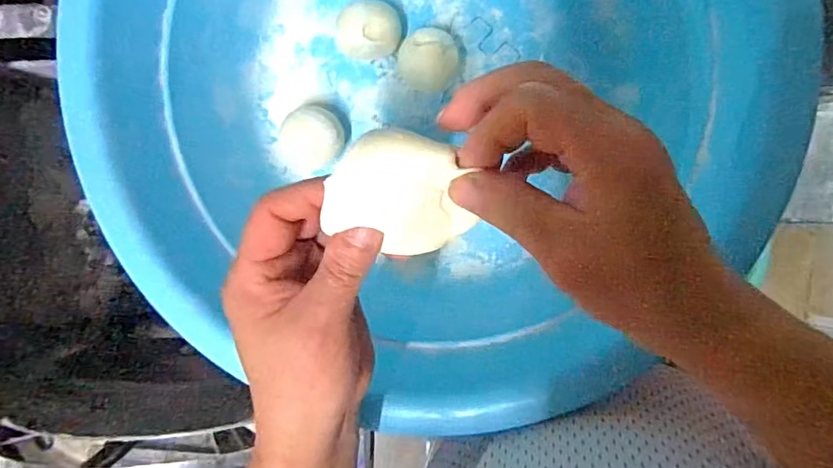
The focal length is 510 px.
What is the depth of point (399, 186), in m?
0.24
